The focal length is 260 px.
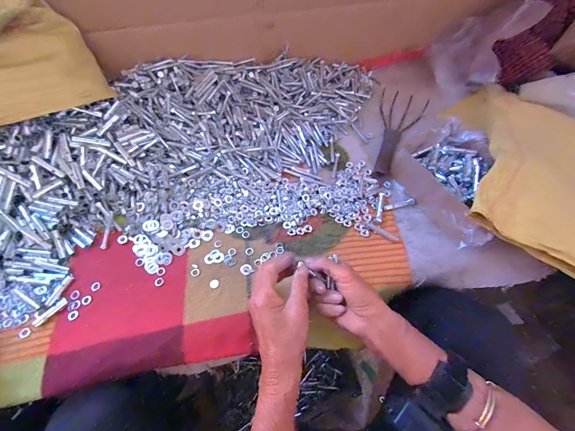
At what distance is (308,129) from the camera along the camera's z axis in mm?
520

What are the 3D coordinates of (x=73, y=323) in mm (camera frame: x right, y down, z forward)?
(-294, 147, 359)

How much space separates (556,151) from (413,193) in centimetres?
24.5

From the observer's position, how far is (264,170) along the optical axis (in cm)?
46.5

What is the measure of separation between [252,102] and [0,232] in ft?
1.513

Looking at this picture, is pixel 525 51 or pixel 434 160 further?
pixel 525 51

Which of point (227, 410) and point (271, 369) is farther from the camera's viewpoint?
point (227, 410)

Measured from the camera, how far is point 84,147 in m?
0.414

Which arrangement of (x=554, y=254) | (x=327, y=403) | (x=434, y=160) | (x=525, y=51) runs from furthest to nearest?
1. (x=327, y=403)
2. (x=525, y=51)
3. (x=434, y=160)
4. (x=554, y=254)

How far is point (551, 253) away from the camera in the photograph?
0.345 m

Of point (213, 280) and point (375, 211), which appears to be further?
point (375, 211)

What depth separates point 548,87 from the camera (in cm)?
46.1

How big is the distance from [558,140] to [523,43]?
0.201 m

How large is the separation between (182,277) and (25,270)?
22.1cm

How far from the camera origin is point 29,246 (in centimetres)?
38.6

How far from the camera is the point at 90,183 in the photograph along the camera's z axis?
1.361 ft

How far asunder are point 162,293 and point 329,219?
0.909ft

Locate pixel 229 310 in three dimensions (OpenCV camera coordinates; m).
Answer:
(-0.082, 0.135, 0.372)

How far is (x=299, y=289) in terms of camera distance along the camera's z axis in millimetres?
305

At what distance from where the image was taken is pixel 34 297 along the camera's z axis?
1.208ft

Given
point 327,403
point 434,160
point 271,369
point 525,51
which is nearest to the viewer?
point 271,369

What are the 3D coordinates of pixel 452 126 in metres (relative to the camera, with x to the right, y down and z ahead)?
(0.285, -0.154, 0.453)

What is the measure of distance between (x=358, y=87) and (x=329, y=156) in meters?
0.214
